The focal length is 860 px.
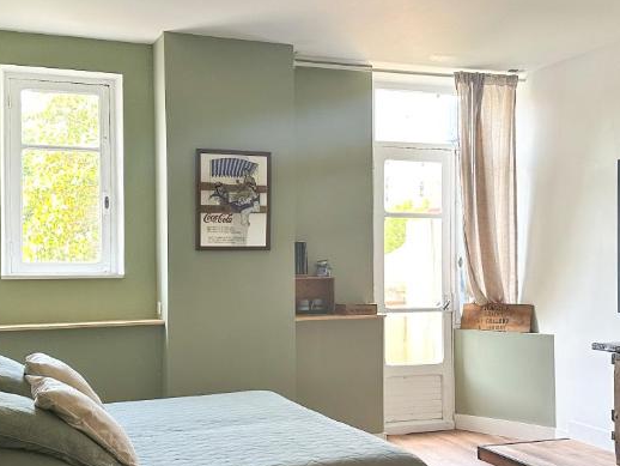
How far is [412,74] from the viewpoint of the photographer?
21.4 feet

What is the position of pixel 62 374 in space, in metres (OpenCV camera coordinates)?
(-1.05, 0.60, 3.67)

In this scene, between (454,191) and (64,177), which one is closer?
(64,177)

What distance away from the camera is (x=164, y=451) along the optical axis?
335 centimetres

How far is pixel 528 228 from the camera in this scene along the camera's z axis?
254 inches

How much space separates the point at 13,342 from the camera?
516cm

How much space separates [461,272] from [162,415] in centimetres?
324

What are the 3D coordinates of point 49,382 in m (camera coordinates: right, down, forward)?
(-0.96, 0.55, 3.18)

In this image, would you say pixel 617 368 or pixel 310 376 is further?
pixel 310 376

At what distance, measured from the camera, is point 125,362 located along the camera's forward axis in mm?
5424

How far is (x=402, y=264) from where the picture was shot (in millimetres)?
6569

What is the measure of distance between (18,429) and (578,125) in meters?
4.42

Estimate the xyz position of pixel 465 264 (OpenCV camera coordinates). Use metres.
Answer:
(1.18, 0.24, 6.45)

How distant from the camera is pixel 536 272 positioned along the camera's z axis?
20.8ft

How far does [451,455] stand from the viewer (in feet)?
18.8

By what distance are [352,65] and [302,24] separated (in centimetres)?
110

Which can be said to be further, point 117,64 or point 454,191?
point 454,191

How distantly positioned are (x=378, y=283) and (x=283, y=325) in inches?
43.5

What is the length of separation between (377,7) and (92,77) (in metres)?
1.93

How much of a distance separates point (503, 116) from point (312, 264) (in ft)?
5.98

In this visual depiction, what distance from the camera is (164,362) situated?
5.42 m
